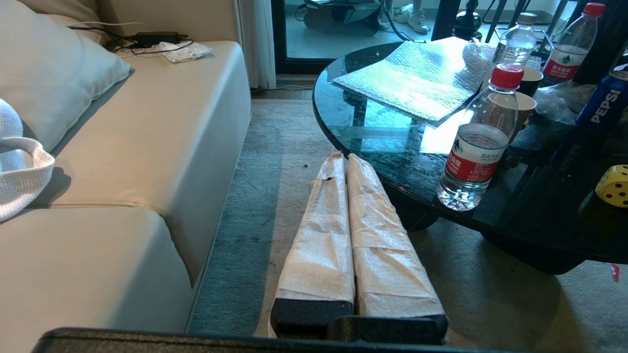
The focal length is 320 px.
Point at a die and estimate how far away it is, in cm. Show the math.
Location: (613, 186)
Endpoints: (611, 166), (611, 205)
Span in pixels = 205 − 166 = 39 px
Real span ≈ 6.0 cm
Depth = focal length × real span ÷ span in pixels = 320 × 6.0 ÷ 39 = 49.2 cm
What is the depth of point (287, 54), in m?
2.05
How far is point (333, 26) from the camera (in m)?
2.65
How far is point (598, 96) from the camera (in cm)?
62.9
